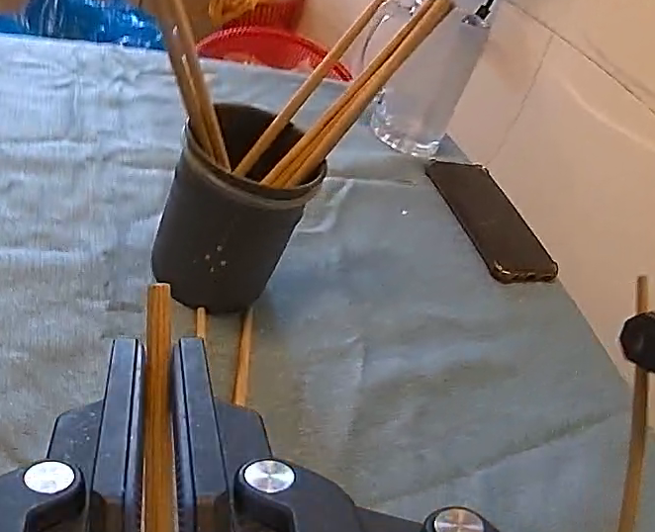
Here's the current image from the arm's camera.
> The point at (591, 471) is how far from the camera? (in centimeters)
38.2 cm
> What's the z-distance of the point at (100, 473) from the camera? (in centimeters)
8.1 cm
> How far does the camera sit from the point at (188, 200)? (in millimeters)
321 mm
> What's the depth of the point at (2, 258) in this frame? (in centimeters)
32.6 cm
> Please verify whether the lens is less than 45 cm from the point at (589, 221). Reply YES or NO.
NO
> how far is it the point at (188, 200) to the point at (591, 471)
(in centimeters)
32.5 cm
